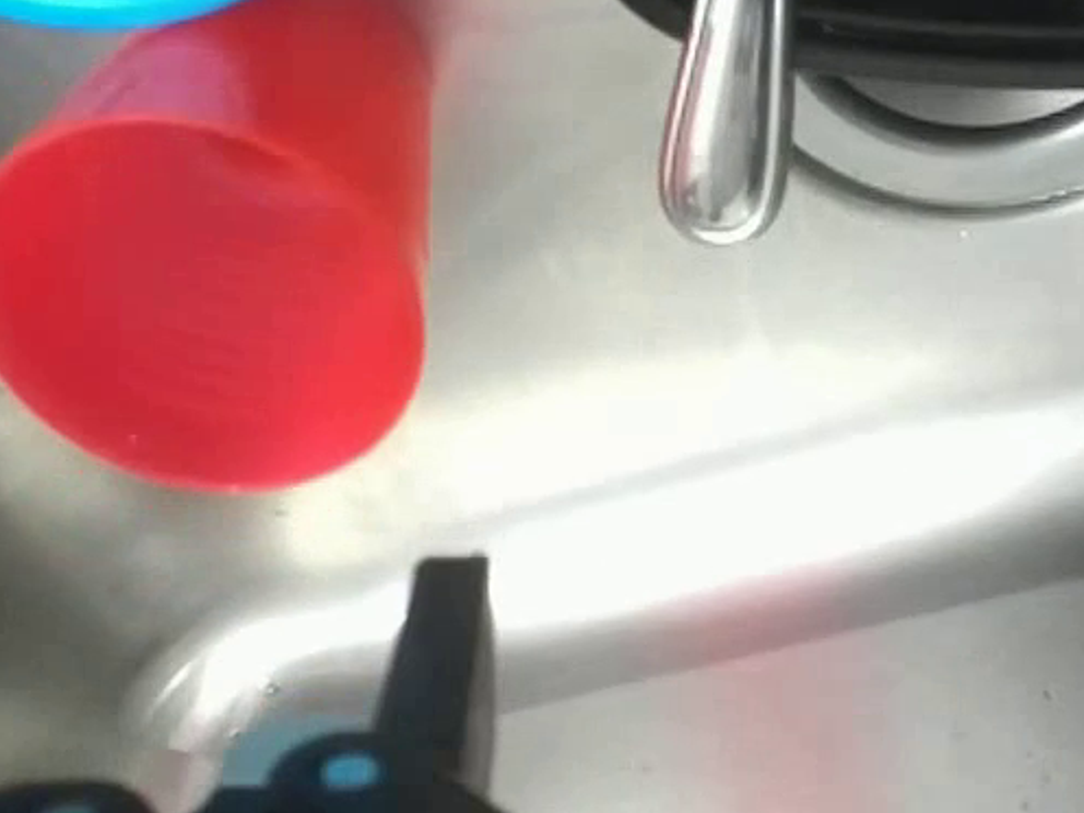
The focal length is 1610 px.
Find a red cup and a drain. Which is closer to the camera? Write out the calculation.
Red cup: pixel (199, 224), depth ~ 26.6 cm
Drain: pixel (978, 151), depth ~ 33.1 cm
Depths: 26.6 < 33.1
Closer: red cup
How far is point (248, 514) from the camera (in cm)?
40.2
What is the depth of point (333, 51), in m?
0.288
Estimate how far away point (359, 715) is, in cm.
41.8
